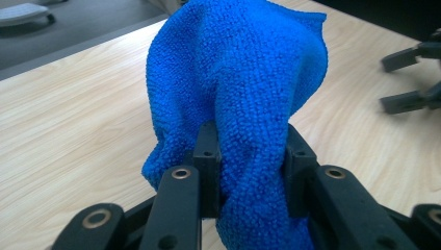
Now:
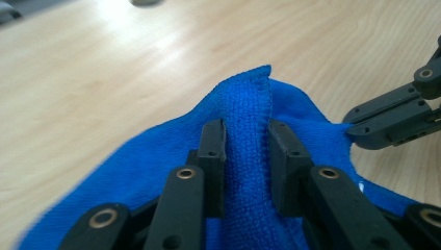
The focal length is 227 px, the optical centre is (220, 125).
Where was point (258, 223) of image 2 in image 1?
moved
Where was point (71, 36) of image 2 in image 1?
hidden
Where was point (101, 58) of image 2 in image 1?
hidden
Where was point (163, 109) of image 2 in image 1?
hidden
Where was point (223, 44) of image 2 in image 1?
hidden
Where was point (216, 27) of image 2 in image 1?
hidden
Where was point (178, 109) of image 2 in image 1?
hidden
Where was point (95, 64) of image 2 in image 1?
hidden
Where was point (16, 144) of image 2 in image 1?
[140, 129]
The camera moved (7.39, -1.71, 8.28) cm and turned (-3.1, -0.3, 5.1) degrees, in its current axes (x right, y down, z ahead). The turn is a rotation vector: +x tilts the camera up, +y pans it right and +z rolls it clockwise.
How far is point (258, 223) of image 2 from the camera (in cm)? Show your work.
Match in image 1: it moved, so can't triangulate
Estimated depth ≈ 8.5 cm
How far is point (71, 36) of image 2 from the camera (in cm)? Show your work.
Match in image 1: hidden, so can't triangulate
Estimated depth ≈ 27.0 cm
